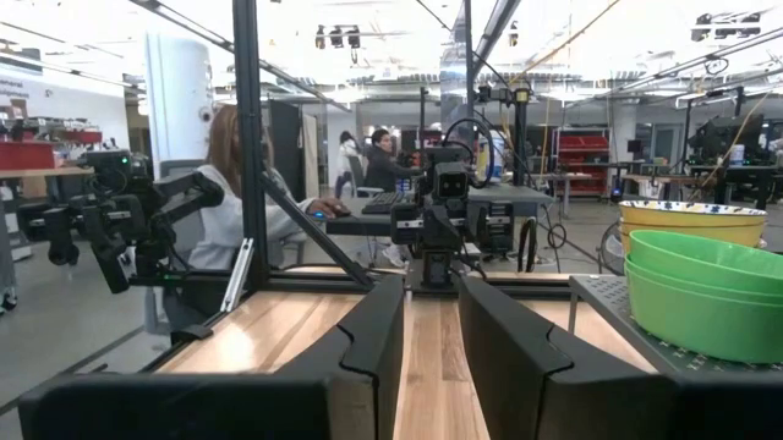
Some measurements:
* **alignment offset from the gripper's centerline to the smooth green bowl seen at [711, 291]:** 19 cm to the right, 7 cm down
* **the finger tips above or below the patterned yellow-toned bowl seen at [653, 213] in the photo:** below
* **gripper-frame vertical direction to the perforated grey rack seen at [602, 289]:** down
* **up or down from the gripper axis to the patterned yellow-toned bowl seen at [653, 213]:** down
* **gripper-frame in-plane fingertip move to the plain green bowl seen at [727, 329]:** 20 cm to the right, 10 cm down
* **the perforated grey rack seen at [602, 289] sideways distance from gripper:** 20 cm to the right
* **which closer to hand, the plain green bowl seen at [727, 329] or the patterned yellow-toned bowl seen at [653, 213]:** the plain green bowl
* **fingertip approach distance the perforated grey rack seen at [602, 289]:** 26 cm
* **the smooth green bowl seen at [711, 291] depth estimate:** 25 cm
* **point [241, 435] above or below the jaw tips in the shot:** below
